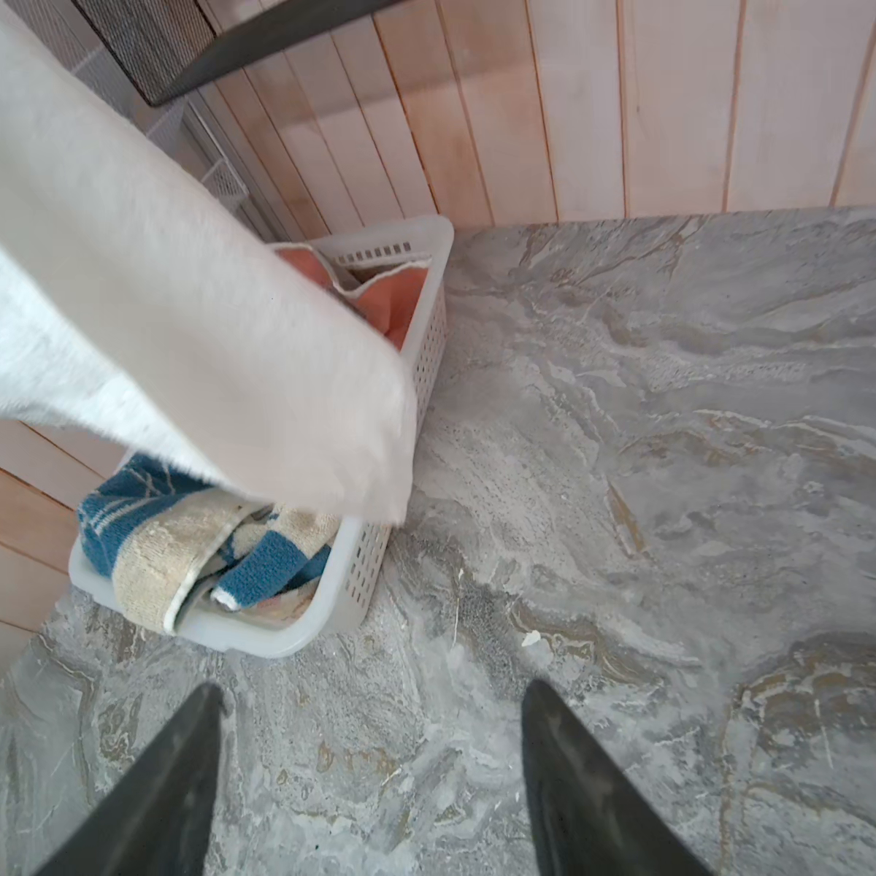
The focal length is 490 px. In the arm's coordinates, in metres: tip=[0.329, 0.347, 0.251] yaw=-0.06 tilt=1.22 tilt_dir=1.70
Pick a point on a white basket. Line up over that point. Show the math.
White basket: at (415, 239)
Going straight down, the gripper lands at: (571, 811)
Gap right in the image: about -0.016 m
Gap up in the image: about 0.375 m
Image right, in the arm's axes = (cos(yaw), sin(yaw)) = (cos(-0.06), sin(-0.06)) = (0.998, -0.060)
Image up, in the arm's axes = (-sin(yaw), cos(yaw)) = (0.060, 0.998)
Move = gap right * image right + gap up * image up = -0.016 * (0.998, -0.060) + 0.375 * (0.060, 0.998) = (0.007, 0.375) m
Goal = tip + move = (0.329, 0.347) + (0.007, 0.375) = (0.336, 0.722) m
Distance to move = sqrt(0.007^2 + 0.375^2) = 0.375 m
Lined up to begin with (within 0.02 m)? 0.375 >= 0.02, so no
